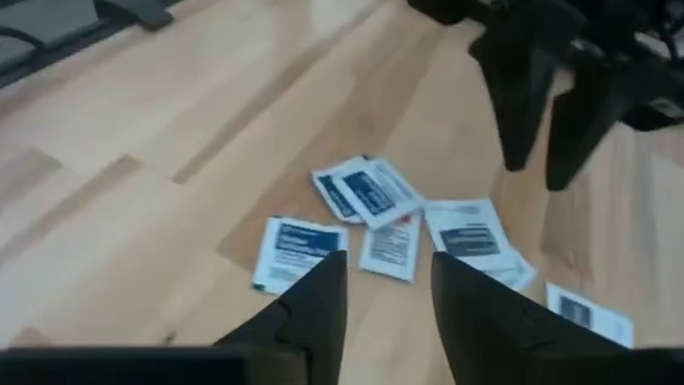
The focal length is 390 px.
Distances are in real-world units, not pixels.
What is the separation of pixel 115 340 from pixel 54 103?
17.4 centimetres

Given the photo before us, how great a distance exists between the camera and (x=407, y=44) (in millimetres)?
394

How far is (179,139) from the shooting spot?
26.5 centimetres

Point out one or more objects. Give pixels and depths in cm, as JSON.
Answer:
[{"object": "packets", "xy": [389, 231], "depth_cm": 24.9}]

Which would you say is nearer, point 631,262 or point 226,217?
point 226,217

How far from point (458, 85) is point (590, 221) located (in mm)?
167

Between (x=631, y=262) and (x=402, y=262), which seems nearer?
(x=402, y=262)

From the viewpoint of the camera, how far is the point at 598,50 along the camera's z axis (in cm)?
19.9

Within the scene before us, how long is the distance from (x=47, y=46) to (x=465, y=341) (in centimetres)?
35.3

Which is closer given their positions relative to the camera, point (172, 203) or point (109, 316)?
point (109, 316)

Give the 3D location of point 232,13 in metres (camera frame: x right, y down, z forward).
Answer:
(-0.102, -0.168, 0.369)

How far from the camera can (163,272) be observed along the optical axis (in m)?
0.207

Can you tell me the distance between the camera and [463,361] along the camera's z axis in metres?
0.081

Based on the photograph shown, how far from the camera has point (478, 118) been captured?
34.0 centimetres

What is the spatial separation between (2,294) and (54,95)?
5.70 inches

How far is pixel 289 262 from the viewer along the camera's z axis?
0.223 m

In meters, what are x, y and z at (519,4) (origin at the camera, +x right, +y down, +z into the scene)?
(0.087, -0.092, 0.186)

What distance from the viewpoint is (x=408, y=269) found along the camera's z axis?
0.234 meters
